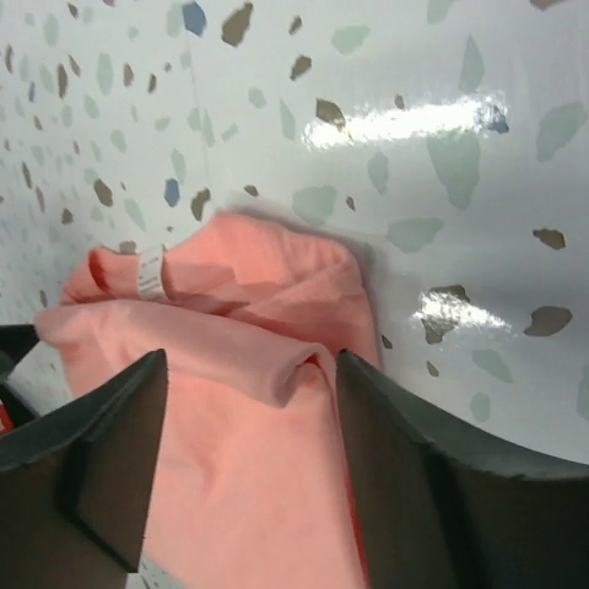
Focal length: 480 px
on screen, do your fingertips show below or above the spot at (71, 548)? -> above
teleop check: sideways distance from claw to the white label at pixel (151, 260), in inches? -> 2.3 inches to the left
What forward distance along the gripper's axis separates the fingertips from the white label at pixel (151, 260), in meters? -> 0.112 meters
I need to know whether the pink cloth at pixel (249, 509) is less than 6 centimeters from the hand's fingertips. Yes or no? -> no
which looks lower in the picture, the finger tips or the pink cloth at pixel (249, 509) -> the pink cloth at pixel (249, 509)
